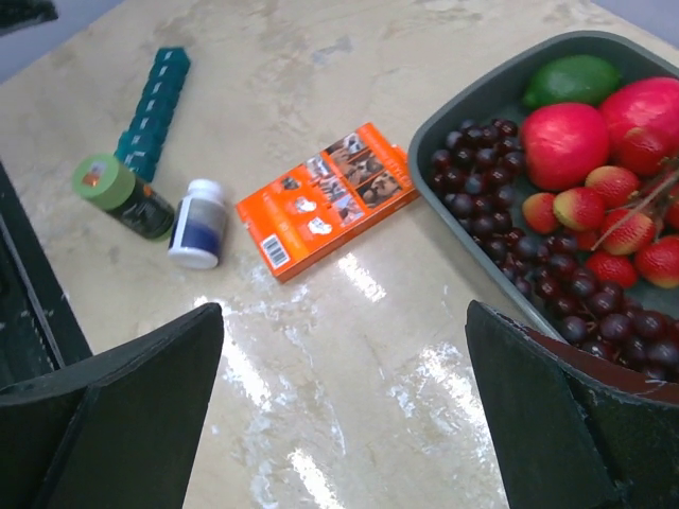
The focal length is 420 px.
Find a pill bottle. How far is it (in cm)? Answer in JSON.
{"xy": [202, 211], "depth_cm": 42.5}
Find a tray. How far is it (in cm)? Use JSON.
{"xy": [493, 95], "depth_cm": 42.0}
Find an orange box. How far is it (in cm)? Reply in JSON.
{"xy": [352, 185], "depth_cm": 43.1}
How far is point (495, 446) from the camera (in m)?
0.12
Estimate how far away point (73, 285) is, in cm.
47.6
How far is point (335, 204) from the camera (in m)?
0.43
